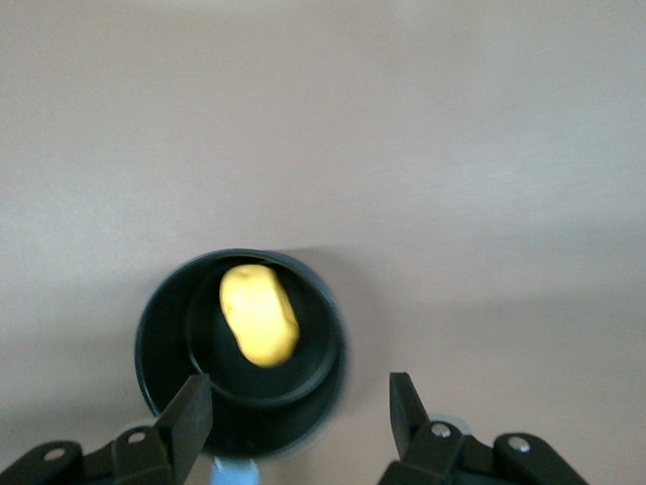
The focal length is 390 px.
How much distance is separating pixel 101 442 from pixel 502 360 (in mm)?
411

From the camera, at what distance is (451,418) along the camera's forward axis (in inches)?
14.96

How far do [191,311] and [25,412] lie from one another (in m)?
0.212

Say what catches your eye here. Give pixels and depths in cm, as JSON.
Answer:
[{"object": "pot", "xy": [163, 335], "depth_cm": 33.5}]

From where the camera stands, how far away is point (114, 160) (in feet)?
1.260

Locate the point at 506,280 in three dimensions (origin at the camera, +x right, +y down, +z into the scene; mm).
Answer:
(174, 35, 374)

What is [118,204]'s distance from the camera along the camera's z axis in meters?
0.386

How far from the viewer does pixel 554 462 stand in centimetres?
9.4

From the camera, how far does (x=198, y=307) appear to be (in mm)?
373

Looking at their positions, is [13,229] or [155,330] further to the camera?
[13,229]

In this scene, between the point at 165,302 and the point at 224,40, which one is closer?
the point at 165,302

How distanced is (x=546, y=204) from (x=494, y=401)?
7.75 inches

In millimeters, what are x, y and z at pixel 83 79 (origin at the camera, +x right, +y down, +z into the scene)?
(-239, -163, 382)

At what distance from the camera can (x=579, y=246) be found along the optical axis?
369mm

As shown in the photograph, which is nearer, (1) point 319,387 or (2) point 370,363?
(1) point 319,387

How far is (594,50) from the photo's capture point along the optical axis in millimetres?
361

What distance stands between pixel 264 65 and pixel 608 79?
32.3cm

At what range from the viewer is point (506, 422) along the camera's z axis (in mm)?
379
